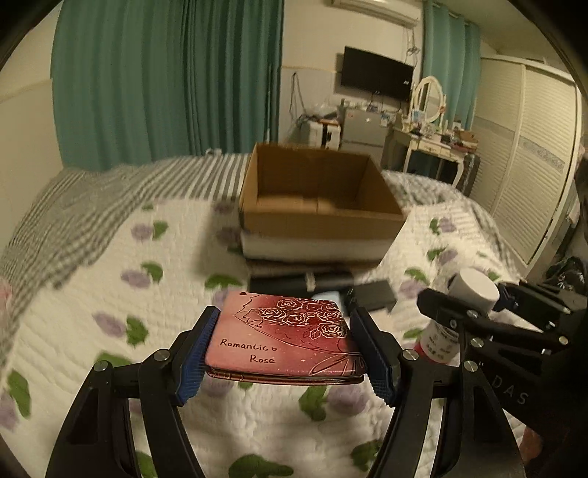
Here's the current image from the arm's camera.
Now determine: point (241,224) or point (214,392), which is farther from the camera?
point (241,224)
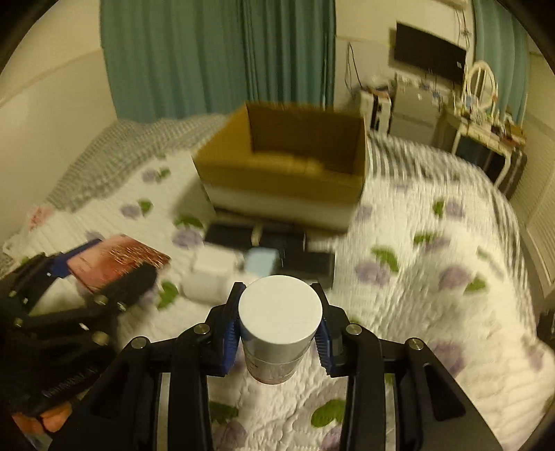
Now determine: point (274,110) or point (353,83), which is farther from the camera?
point (353,83)
